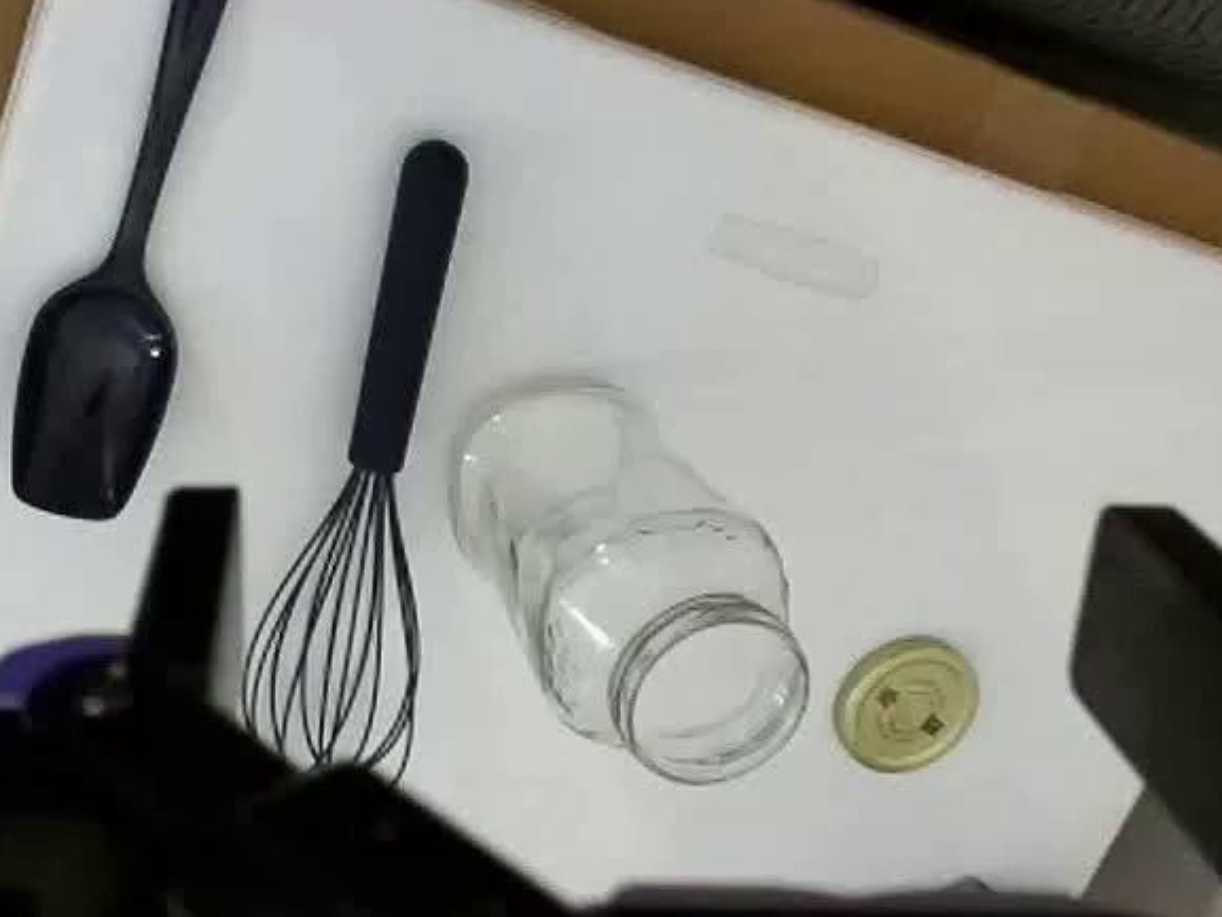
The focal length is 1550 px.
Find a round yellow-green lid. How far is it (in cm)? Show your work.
Position in the image: (909, 691)
Edges: (842, 736), (971, 672)
Apparent span = √((971 − 842)² + (736 − 672)²) = 144 px
Real span ≈ 6.5 cm
Depth = focal length × real span / apparent span = 1550 × 6.5 / 144 = 70.0 cm
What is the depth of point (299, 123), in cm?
55.6
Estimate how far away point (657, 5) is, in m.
0.611
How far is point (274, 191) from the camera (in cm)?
56.4
